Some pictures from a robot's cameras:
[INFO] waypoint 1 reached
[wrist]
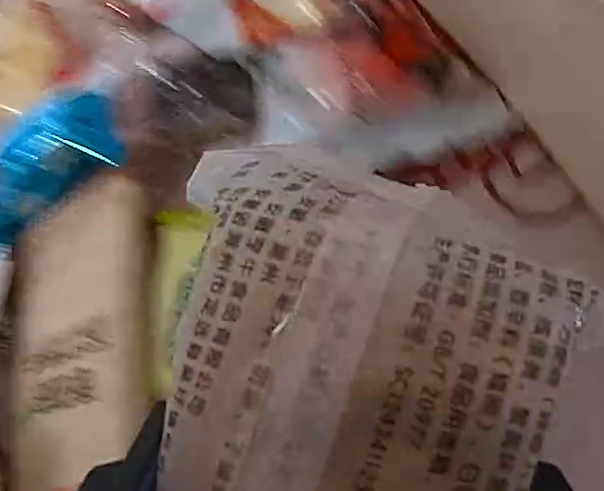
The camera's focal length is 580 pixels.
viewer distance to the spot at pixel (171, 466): 0.090 m
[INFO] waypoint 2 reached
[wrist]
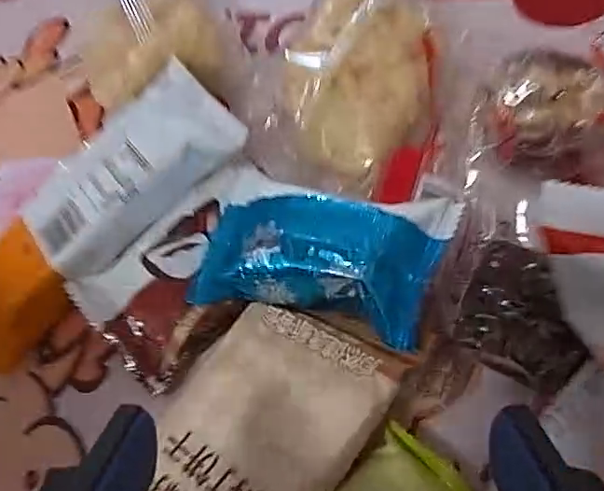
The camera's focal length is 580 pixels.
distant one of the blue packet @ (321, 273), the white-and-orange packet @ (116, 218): the white-and-orange packet
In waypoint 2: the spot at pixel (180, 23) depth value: 0.219 m
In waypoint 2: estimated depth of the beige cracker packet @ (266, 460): 0.146 m
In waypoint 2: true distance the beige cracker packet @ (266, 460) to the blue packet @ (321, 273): 0.054 m
